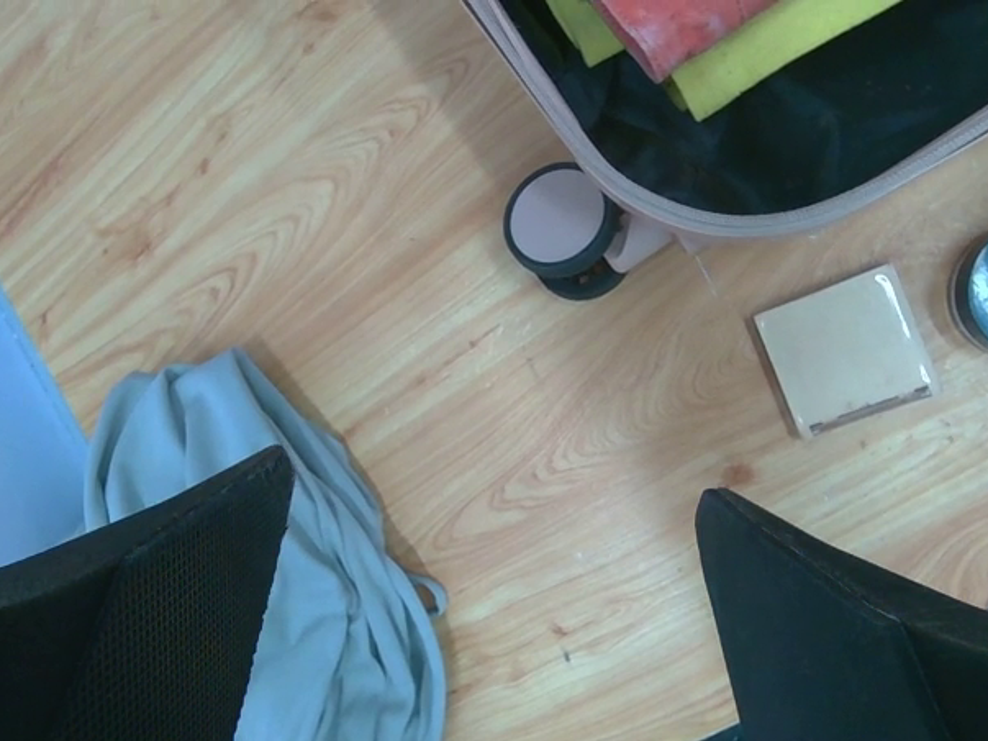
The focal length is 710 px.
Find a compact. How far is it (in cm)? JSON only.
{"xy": [842, 348], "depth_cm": 34.1}
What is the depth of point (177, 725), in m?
0.111
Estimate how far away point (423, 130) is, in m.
0.396
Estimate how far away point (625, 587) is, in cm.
38.7
